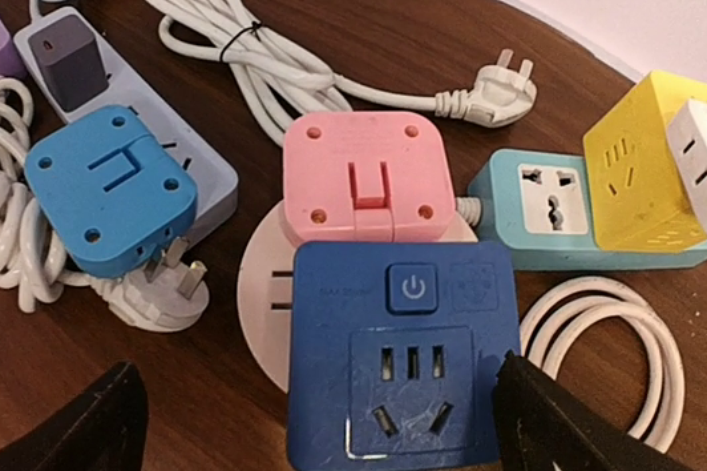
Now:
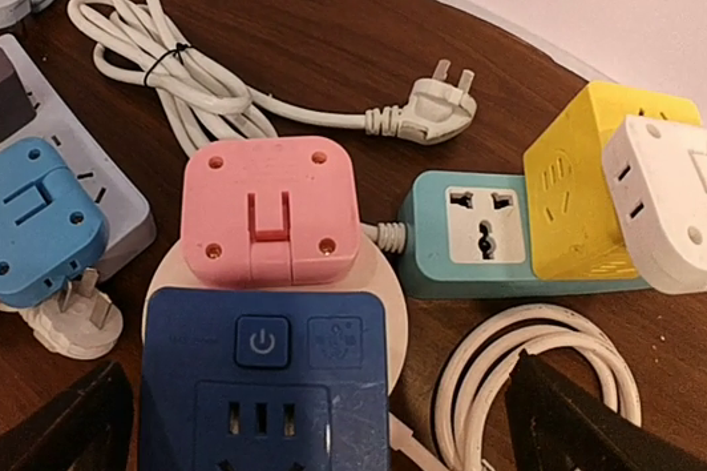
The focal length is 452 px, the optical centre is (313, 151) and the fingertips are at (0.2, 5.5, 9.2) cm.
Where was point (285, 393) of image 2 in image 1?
[434, 336]
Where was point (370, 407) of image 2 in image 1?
[507, 345]
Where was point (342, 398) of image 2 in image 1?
[483, 338]
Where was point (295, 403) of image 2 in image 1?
[443, 345]
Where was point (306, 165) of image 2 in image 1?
[400, 138]
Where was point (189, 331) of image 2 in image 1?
[339, 283]
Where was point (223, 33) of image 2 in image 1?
[290, 17]
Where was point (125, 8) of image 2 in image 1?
out of view
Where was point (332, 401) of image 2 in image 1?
[475, 341]
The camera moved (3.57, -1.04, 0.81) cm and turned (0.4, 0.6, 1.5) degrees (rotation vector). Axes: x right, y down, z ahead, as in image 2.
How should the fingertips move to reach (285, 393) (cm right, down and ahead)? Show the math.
Match in image 1: (434, 336)
Lens distortion: too large to triangulate
Depth by eye ≈ 9.3 cm
Right of the camera ≈ -0.6 cm
Down from the camera ≈ 5.5 cm
Offset = (right, down, depth) - fingertips = (-0.6, 5.5, 9.3) - (0.2, 5.5, 9.2) = (-0.8, 0.0, 0.1) cm
Would closing now pinch that exact spot? yes
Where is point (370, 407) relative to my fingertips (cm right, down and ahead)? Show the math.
Match in image 1: (507, 345)
Lens distortion: too large to triangulate
Depth by eye ≈ 9.2 cm
Right of the camera ≈ 1.3 cm
Down from the camera ≈ 5.9 cm
Offset = (right, down, depth) - fingertips = (1.3, 5.9, 9.2) - (0.2, 5.5, 9.2) = (1.1, 0.4, 0.0) cm
Would closing now pinch that exact spot? yes
